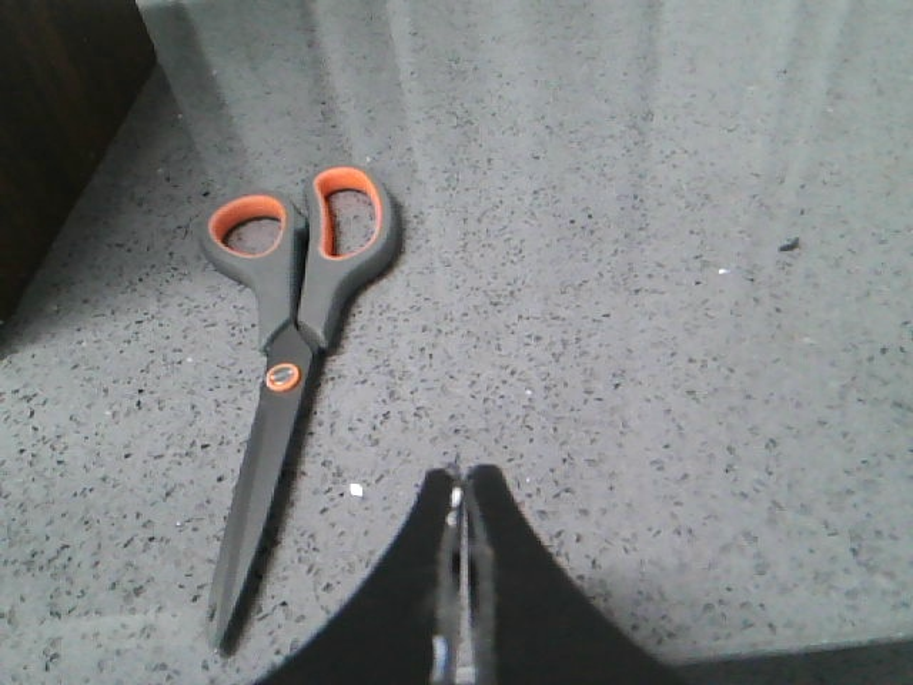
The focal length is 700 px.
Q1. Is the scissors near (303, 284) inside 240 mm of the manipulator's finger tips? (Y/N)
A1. Y

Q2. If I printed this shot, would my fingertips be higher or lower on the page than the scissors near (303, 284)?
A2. lower

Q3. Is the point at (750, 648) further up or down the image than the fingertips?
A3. down

